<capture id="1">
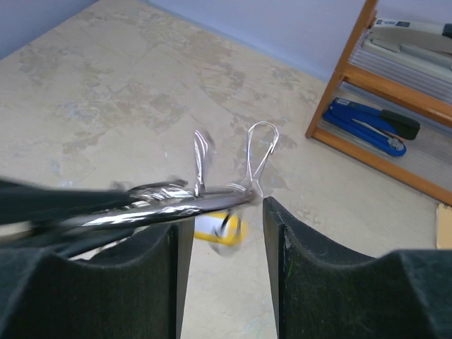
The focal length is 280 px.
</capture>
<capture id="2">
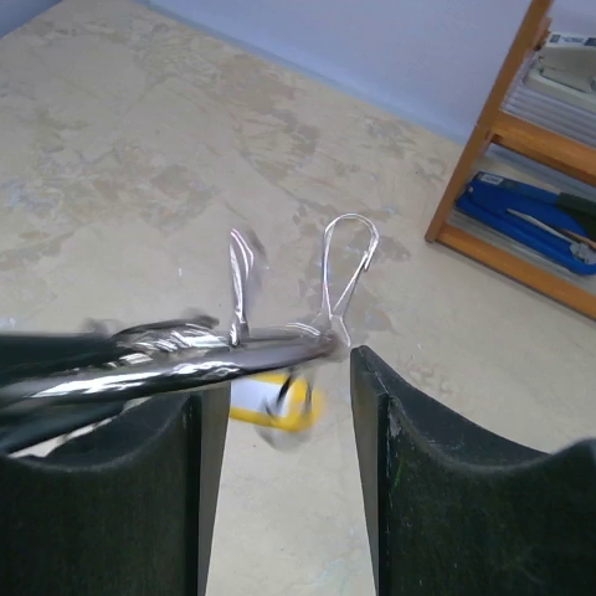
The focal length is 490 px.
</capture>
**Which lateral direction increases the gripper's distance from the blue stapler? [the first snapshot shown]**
Left.

